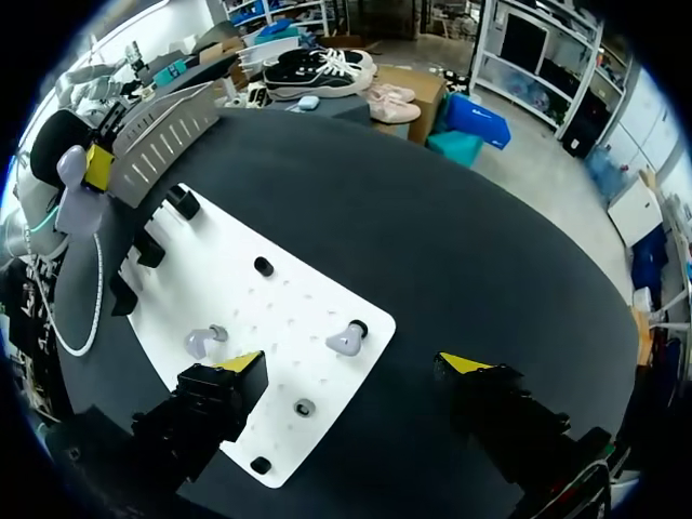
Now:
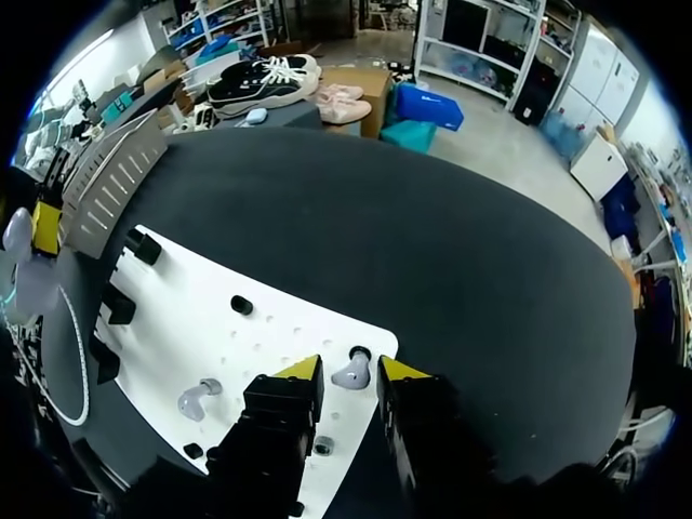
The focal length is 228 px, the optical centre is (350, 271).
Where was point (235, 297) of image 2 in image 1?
[259, 258]
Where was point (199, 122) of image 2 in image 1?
[252, 100]
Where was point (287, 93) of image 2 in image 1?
[340, 85]
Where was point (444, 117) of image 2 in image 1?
[492, 133]
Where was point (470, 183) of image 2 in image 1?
[496, 198]
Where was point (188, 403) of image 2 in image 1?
[194, 342]
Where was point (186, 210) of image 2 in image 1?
[229, 177]
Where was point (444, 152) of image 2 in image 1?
[488, 170]
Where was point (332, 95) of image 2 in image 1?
[384, 94]
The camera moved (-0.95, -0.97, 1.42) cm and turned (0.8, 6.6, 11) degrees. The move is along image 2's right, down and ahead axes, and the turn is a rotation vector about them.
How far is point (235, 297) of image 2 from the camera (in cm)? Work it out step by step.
In image 1: (259, 258)
Lens distortion: too large to triangulate
Depth: about 12.9 cm
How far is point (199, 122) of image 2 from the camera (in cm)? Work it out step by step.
In image 1: (252, 100)
Lens distortion: too large to triangulate
Depth: about 50.9 cm
